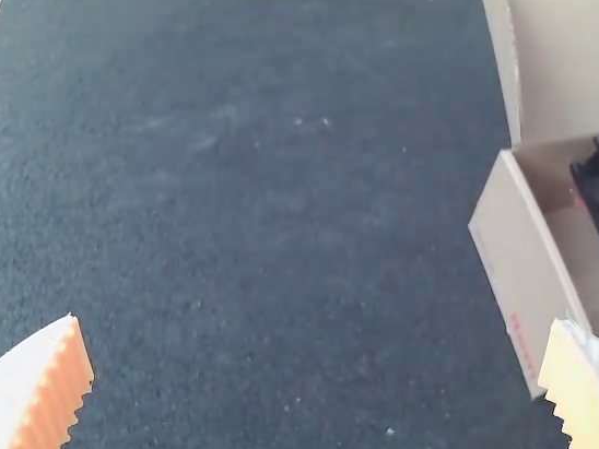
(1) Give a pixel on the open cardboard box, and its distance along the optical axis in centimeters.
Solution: (511, 257), 33.2 centimetres
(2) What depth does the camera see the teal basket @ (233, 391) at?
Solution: There isn't a teal basket in this view.
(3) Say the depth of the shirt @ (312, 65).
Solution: I don't see the shirt anywhere in the frame.
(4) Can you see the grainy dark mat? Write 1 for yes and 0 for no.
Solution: 1
